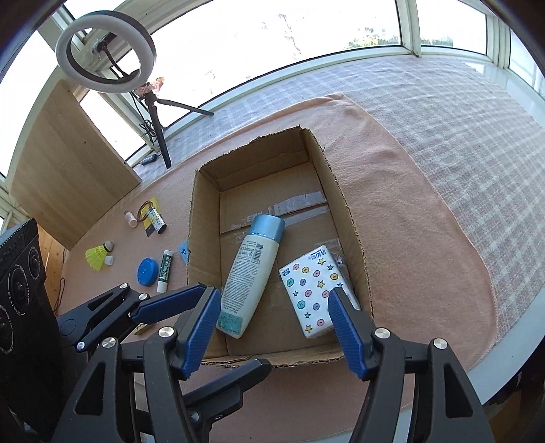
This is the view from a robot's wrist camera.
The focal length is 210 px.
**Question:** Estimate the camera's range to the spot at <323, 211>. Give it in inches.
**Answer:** About 9.4 inches from the camera.

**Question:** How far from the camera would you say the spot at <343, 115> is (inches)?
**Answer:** 11.7 inches.

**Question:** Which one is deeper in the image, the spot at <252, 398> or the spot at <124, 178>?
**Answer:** The spot at <124, 178> is more distant.

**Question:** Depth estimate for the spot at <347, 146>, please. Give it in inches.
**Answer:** Close to 10.5 inches.

